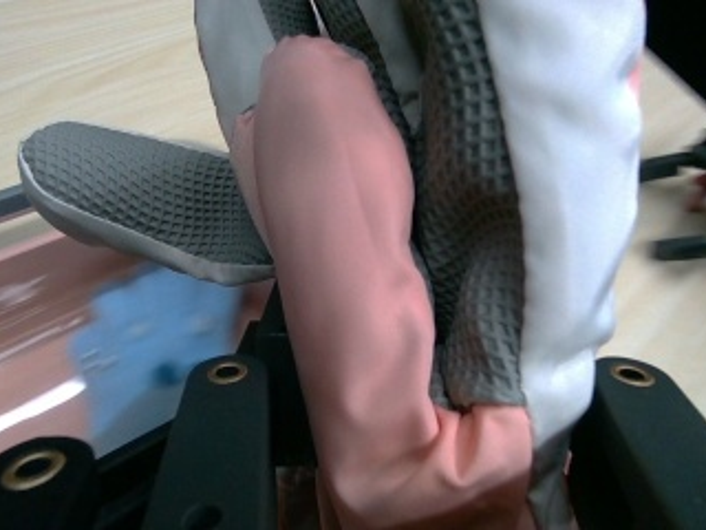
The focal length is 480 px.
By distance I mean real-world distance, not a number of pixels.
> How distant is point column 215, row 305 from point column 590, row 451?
228 mm
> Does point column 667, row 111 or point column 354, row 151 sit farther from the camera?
point column 667, row 111
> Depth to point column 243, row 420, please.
64 mm
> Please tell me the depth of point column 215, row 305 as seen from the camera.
269 mm
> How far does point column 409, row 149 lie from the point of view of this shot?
68 mm
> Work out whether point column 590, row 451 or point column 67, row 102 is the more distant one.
point column 67, row 102
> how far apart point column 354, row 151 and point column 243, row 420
38 mm
